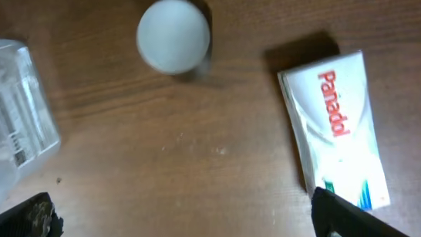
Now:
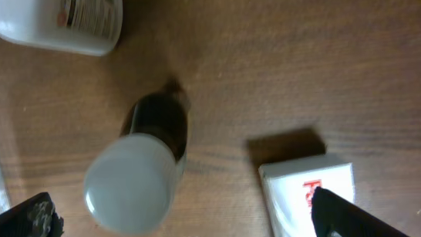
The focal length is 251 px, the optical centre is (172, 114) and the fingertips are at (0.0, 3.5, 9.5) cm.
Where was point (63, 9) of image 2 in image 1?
out of view
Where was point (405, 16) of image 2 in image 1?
out of view
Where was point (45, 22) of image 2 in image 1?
out of view
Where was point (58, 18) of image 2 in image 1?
out of view
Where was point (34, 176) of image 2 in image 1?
[77, 106]
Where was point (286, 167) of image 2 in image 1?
[302, 67]
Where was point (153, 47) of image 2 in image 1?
out of view
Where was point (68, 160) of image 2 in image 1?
[105, 89]
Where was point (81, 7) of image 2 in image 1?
out of view
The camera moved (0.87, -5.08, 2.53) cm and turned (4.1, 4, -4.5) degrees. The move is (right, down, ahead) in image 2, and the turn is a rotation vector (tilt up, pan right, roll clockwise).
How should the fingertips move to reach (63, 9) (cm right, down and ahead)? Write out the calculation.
In image 1: out of view, so can't triangulate
Estimated depth ≈ 10.2 cm
Right of the camera = (x - centre x) * depth / focal length = (63 - 172) * 10.2 / 251 = -4.4 cm
Down from the camera = (y - centre y) * depth / focal length = (9 - 114) * 10.2 / 251 = -4.3 cm
From the fingertips = (right, down, depth) - fingertips = (-4.4, -4.3, 10.2) - (0.0, 3.5, 9.5) = (-4.4, -7.8, 0.7) cm
Between the fingers? no
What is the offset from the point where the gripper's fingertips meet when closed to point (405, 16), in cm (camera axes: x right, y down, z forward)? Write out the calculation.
In image 1: out of view, so can't triangulate
Estimated depth ≈ 15.9 cm
Right of the camera ≈ 14.9 cm
Down from the camera ≈ -6.3 cm
From the fingertips = (right, down, depth) - fingertips = (14.9, -6.3, 15.9) - (0.0, 3.5, 9.5) = (14.9, -9.8, 6.4) cm
Between the fingers? no
